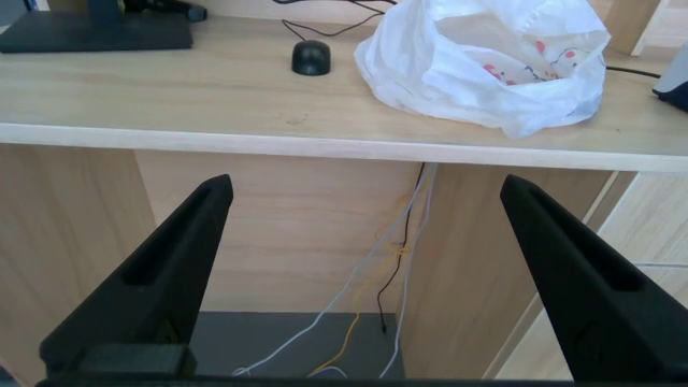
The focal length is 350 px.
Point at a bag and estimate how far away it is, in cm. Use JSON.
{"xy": [484, 54], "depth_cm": 45.1}
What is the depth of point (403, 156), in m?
0.321
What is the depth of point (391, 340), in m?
1.122
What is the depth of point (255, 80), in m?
0.408
